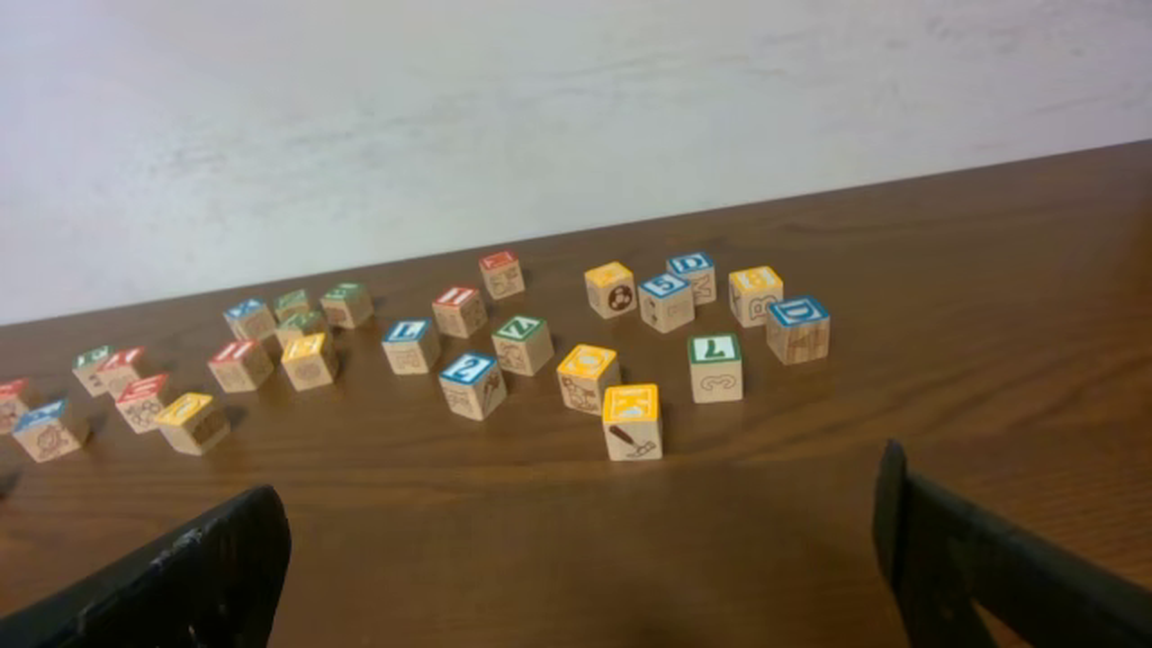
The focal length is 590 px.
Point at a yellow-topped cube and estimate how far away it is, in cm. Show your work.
Pixel: (632, 420)
Edge pixels: (628, 384), (634, 459)
Size in pixels = sqrt((634 - 628)^2 + (459 - 384)^2) = 75 px
True size ≈ 4.2 cm
Distance = focal length * true size / size in pixels = 590 * 4.2 / 75 = 33.0 cm
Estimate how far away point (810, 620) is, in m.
0.239
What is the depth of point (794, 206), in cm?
57.7
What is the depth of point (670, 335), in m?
0.428
